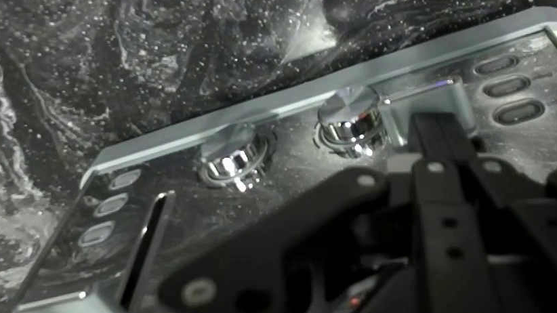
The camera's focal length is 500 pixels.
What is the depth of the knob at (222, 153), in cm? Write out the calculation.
Real span ≈ 2.8 cm
Edge pixels: (200, 150), (264, 160)
Span in pixels = √((264 − 200)² + (160 − 150)²) = 65 px
Depth = focal length × real span / span in pixels = 500 × 2.8 / 65 = 21.5 cm
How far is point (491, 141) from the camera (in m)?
0.176
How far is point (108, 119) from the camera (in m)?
0.266
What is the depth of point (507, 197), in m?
0.114
